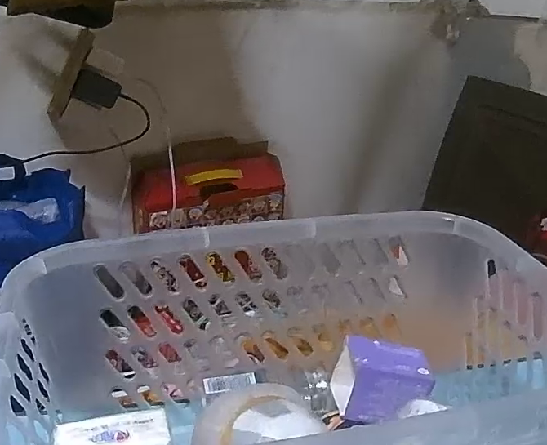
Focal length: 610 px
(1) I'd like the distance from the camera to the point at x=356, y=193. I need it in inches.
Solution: 50.0 inches
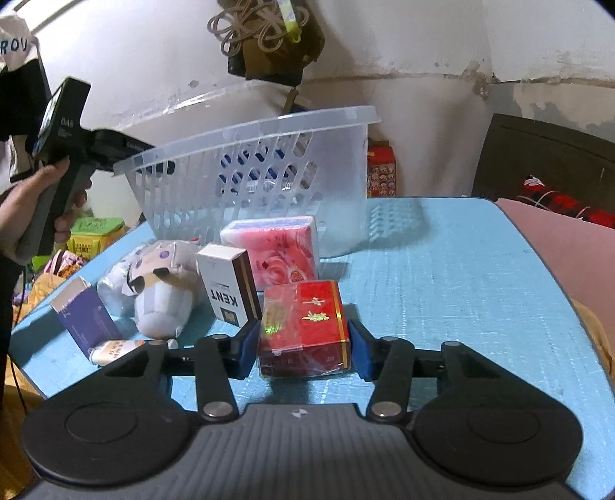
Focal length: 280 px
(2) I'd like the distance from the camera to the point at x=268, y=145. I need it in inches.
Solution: 8.1 inches
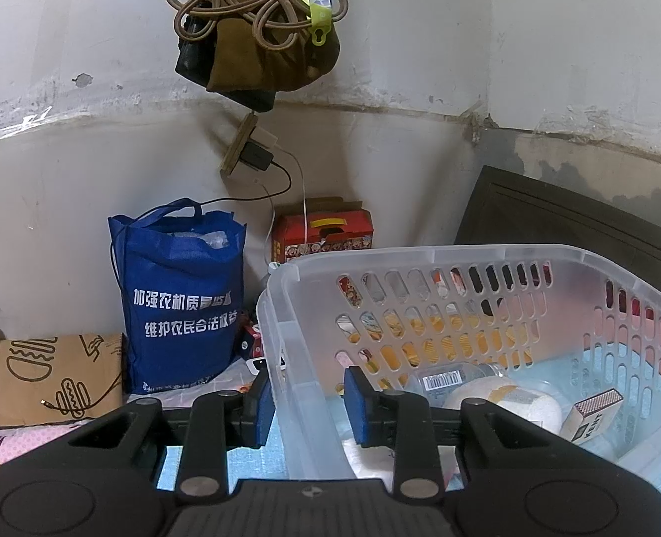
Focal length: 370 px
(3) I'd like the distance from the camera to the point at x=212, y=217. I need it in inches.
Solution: 29.3 inches
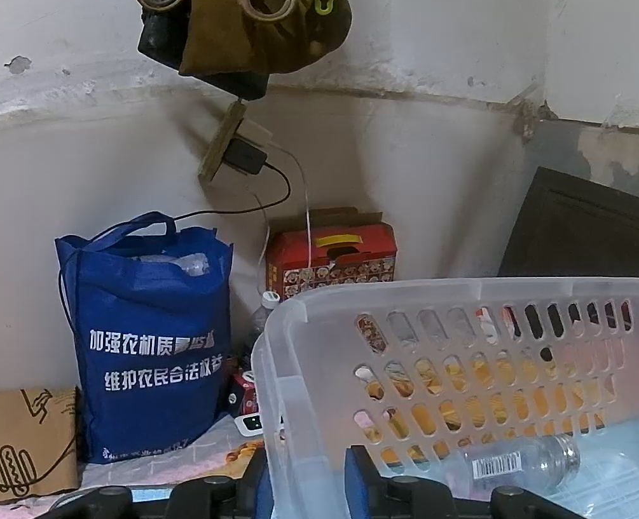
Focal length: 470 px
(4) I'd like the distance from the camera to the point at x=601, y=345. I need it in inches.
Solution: 10.1 inches
